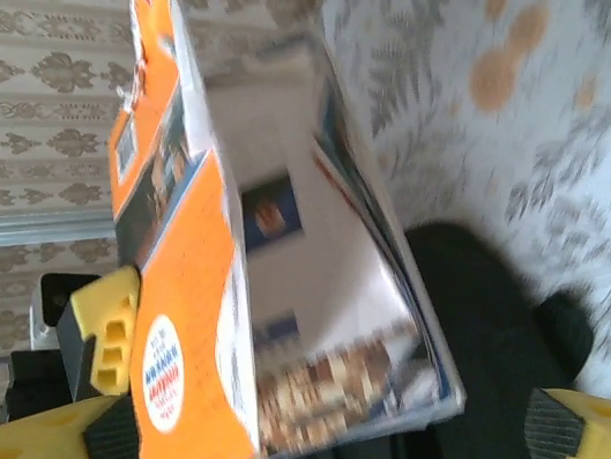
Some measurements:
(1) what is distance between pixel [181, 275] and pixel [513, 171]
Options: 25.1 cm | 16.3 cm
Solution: 25.1 cm
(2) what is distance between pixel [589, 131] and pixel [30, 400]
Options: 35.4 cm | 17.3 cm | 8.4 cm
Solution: 35.4 cm
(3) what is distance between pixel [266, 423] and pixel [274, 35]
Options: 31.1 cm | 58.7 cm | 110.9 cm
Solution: 58.7 cm
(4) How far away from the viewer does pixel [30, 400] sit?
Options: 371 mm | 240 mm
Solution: 240 mm
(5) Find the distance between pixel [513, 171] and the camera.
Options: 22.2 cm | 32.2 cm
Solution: 32.2 cm
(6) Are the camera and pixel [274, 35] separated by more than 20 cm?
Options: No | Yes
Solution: Yes
